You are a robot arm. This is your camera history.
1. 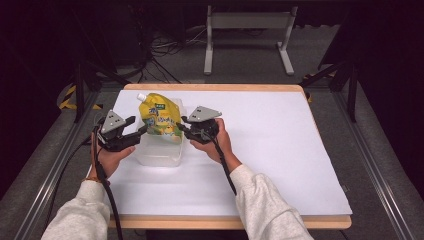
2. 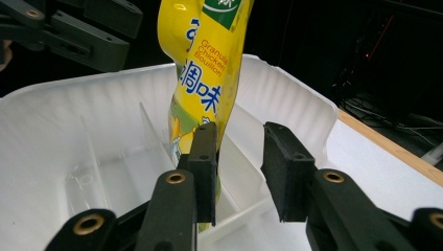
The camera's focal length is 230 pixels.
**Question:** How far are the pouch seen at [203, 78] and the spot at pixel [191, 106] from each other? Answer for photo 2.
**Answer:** My estimate is 20 mm.

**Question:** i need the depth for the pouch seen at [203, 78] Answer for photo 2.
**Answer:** Its depth is about 136 mm.

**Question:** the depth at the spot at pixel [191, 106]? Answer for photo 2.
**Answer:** That's 144 mm.

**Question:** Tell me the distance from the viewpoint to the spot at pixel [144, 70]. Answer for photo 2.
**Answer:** About 212 mm from the camera.

